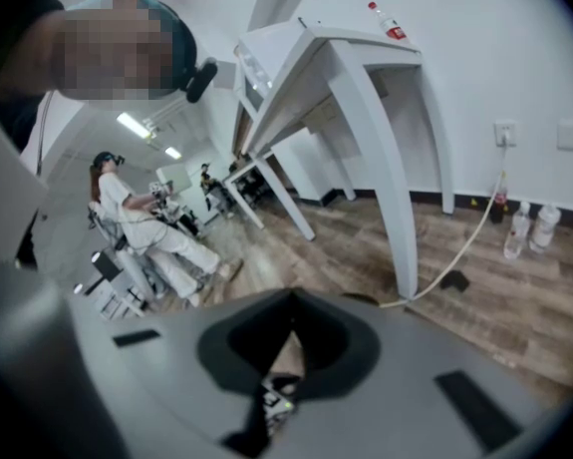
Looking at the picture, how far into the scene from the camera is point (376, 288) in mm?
533

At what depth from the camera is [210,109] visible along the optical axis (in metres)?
2.314

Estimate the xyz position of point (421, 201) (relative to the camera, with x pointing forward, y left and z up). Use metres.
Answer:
(0.656, -0.753, 0.146)

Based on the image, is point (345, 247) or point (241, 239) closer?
point (345, 247)

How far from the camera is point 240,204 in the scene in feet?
5.359

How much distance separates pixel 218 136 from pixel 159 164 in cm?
266.6

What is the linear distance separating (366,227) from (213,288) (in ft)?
4.483

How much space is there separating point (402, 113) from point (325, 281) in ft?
2.855

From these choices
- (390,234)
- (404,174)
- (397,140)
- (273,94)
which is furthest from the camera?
(397,140)

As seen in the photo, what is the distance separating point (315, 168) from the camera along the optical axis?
1.193m

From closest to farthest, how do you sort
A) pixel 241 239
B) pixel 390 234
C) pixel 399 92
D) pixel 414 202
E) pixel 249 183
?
pixel 390 234 < pixel 399 92 < pixel 414 202 < pixel 241 239 < pixel 249 183

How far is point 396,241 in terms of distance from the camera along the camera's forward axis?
31.2 cm

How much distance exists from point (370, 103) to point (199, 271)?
2.283 meters

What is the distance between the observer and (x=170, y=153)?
3.829 metres

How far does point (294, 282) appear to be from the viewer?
2.737 feet

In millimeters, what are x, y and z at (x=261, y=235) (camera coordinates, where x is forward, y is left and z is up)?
(1632, 270, -72)

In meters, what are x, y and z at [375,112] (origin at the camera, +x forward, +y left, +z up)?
(0.169, -0.135, 0.178)

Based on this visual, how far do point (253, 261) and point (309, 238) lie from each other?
546 millimetres

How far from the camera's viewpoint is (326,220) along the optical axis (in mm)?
1138

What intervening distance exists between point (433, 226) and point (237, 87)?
1.802 metres

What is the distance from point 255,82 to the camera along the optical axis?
1.130ft

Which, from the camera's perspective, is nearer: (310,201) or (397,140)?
(397,140)

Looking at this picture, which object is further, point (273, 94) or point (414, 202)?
point (414, 202)
